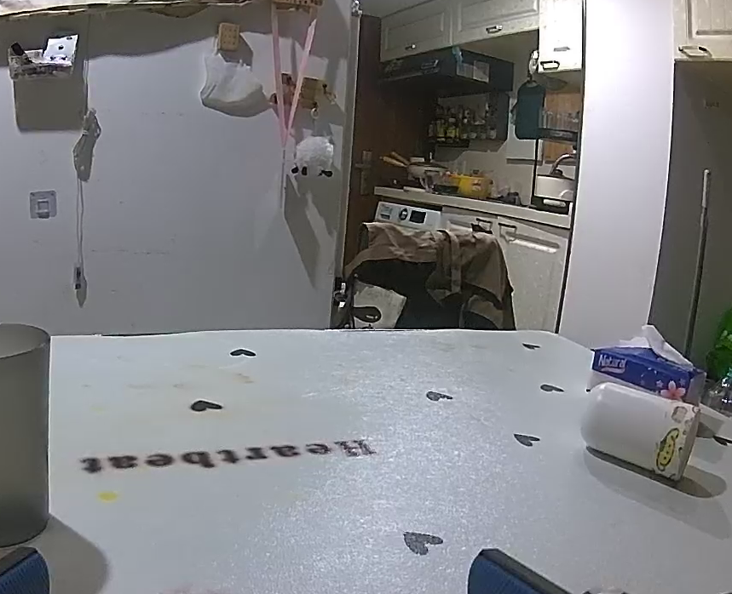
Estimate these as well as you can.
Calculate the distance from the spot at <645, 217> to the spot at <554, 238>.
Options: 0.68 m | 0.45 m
0.45 m

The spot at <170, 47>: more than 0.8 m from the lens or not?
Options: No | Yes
Yes

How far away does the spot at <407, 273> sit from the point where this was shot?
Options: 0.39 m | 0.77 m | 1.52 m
1.52 m

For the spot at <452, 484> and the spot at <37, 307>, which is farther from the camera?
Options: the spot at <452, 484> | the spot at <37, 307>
the spot at <37, 307>

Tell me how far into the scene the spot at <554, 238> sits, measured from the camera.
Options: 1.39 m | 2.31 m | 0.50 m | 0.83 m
2.31 m

